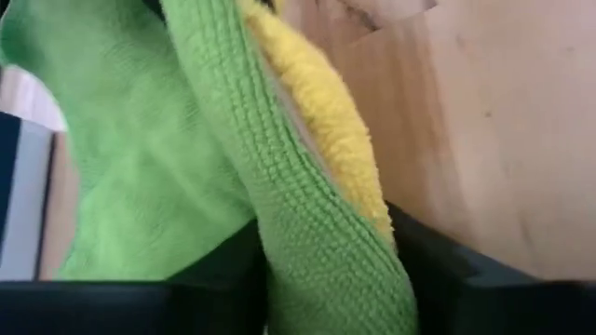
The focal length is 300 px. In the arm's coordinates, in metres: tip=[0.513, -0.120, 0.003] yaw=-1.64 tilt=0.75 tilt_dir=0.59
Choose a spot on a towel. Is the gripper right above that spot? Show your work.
Towel: pixel (321, 234)
Where the gripper would land: (328, 223)
Error right in the picture ~ 0.014 m (as if seen from straight overhead; perspective puts the point's pixel left of the landing spot)
Error up in the picture ~ -0.004 m
Picture right, in the arm's axes = (cos(yaw), sin(yaw)) = (cos(-1.64), sin(-1.64)) = (-0.069, -0.998)
Picture up, in the arm's axes = (-sin(yaw), cos(yaw)) = (0.998, -0.069)
Move = error right * picture right + error up * picture up = 0.014 * (-0.069, -0.998) + (-0.004) * (0.998, -0.069) = (-0.005, -0.014) m
Target = tip + move = (0.513, -0.120) + (-0.005, -0.014) = (0.508, -0.134) m
Distance to move = sqrt((-0.005)**2 + (-0.014)**2) = 0.015 m
Lined up (within 0.02 m)? 0.015 < 0.02, so yes
